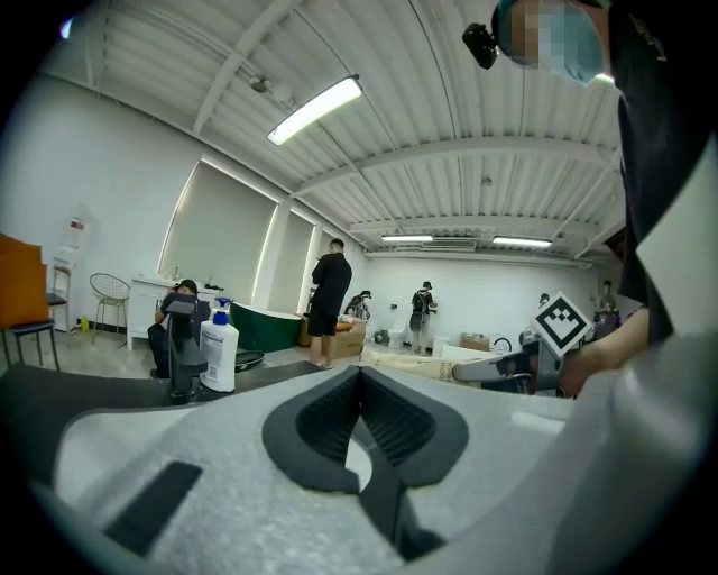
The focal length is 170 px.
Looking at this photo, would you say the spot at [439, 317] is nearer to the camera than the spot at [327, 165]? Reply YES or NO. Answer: NO.
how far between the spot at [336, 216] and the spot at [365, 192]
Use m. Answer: Roughly 1.18 meters.
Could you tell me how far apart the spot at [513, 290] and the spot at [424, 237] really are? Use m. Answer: Roughly 2.63 meters.
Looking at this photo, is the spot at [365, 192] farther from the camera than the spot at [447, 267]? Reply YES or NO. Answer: NO.
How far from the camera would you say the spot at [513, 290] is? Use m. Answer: Roughly 3.32 meters.
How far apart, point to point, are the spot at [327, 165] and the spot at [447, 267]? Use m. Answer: Roughly 3.70 meters.
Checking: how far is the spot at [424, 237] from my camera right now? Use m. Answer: Roughly 3.50 meters.
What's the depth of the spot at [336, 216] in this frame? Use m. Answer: Roughly 3.90 meters.
